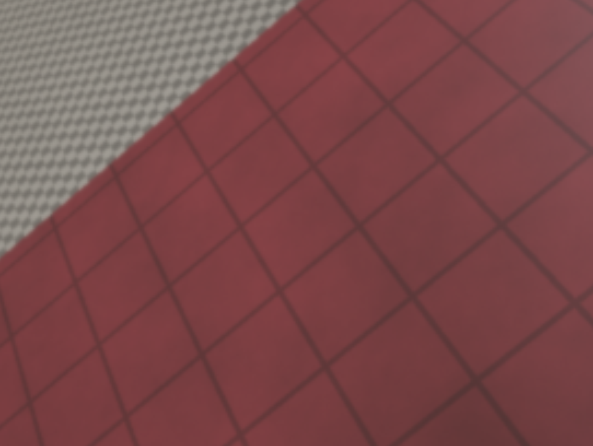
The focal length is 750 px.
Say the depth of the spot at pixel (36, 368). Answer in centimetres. 45.5 cm
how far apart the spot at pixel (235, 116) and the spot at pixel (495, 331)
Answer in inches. 8.9 in
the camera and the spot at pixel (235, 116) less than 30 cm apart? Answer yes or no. No
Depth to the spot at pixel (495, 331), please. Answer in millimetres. 321 mm
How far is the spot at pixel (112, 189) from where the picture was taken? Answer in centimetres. 49.9 cm
